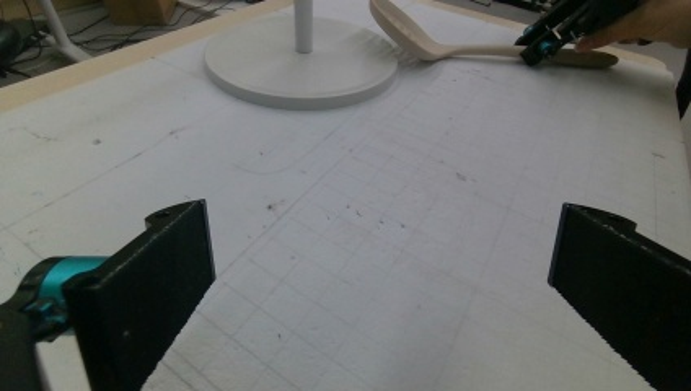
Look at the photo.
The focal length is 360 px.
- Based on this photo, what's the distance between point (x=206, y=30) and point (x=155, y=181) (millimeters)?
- ~302 millimeters
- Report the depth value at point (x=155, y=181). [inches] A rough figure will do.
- ~10 inches
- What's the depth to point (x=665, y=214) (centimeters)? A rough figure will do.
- ~26 centimeters
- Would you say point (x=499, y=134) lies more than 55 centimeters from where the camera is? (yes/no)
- no
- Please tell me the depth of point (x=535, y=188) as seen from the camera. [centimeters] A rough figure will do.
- ~27 centimeters
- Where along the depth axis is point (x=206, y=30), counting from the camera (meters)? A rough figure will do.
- ~0.46 meters
